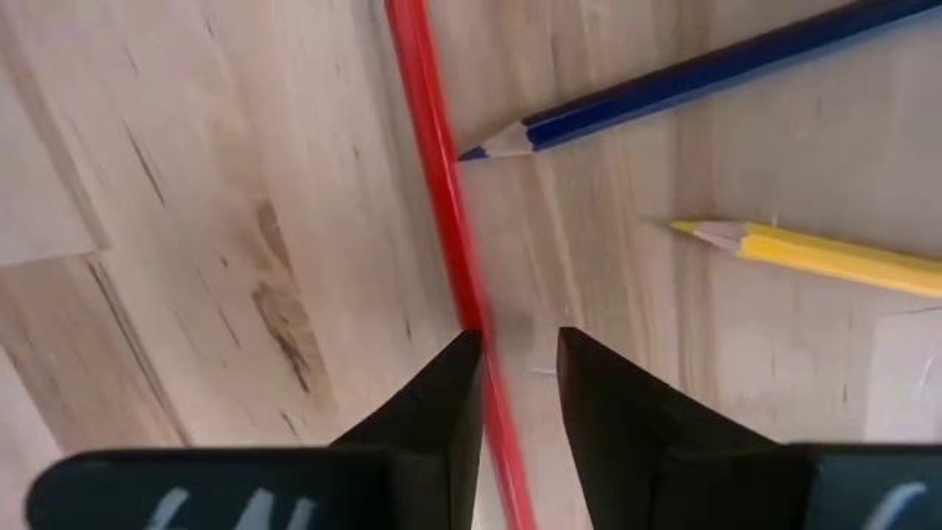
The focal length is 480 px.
Camera's-eye view: which sideways move, right or left, would risk hitting the yellow pencil located at [757, 242]? -> Right
If the yellow pencil located at [757, 242] were slid left in the camera's view with the gripper held still, would the two get closer? -> Yes
